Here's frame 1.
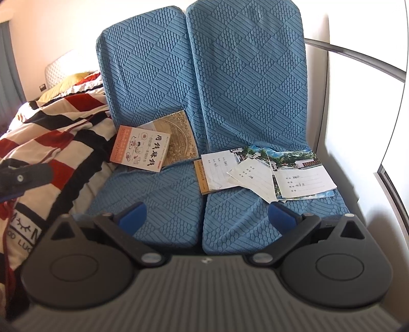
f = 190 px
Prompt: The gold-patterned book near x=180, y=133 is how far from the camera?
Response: Roughly 64.2 cm.

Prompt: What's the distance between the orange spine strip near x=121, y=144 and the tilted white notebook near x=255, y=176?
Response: Roughly 48.4 cm.

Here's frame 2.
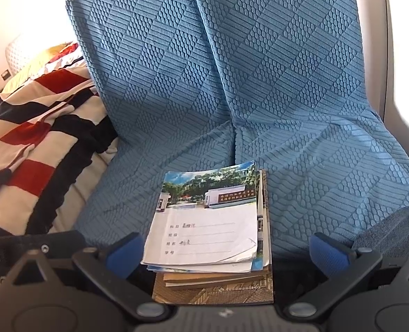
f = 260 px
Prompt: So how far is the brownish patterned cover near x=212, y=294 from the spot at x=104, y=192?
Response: About 40.9 cm apart.

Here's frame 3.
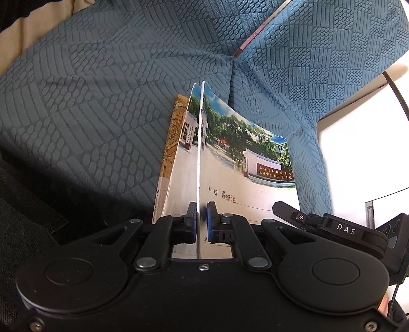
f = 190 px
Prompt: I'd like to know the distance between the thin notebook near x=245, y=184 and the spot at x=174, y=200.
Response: That's roughly 9.4 cm.

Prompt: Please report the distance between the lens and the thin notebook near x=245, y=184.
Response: Roughly 22.0 cm from the viewpoint.

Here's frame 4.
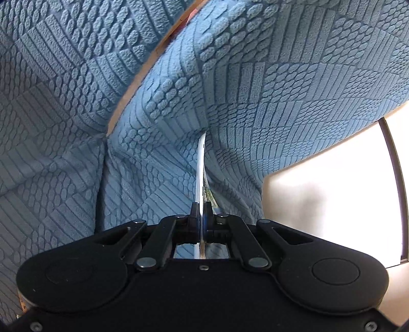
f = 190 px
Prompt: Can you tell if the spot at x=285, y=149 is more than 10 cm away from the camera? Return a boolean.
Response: True

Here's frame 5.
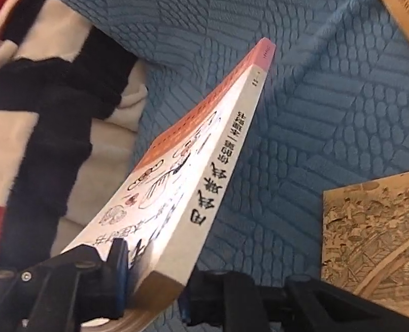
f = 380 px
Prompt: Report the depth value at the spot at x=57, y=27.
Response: I'd estimate 44.2 cm.

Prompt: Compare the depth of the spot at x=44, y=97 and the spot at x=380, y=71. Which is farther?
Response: It would be the spot at x=44, y=97.

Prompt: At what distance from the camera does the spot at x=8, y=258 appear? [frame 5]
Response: The spot at x=8, y=258 sits about 35.6 cm away.

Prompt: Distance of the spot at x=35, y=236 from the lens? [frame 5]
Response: 37.7 cm or so.

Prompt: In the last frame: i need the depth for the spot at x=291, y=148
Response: It's roughly 27.0 cm from the lens.

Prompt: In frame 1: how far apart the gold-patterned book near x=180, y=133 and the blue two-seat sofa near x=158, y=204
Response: They're about 26.0 cm apart.

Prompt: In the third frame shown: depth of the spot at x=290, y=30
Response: Around 31.0 cm.

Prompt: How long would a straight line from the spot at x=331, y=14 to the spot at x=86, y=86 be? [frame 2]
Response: Around 73.1 cm, point to point.

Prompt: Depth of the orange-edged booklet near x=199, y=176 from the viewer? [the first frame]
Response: The depth is 56.7 cm.

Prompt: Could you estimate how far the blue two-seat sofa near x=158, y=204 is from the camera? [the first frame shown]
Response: Its depth is about 49.9 cm.

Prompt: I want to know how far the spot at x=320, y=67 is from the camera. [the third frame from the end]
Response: The camera is 38.6 cm from the spot at x=320, y=67.

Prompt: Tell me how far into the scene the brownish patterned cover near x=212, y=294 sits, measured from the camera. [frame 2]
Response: About 34.2 cm.

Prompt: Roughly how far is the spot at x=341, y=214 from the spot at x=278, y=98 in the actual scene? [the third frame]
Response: roughly 40.5 cm

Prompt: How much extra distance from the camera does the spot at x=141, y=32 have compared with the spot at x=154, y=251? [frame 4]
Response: The gap is 5.1 cm.

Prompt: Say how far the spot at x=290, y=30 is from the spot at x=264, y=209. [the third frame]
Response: Best guess: 37.3 cm.

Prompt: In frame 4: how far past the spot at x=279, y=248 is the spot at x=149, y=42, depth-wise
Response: by 6.0 cm

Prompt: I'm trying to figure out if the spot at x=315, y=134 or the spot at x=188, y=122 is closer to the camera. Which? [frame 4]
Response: The spot at x=188, y=122 is closer.

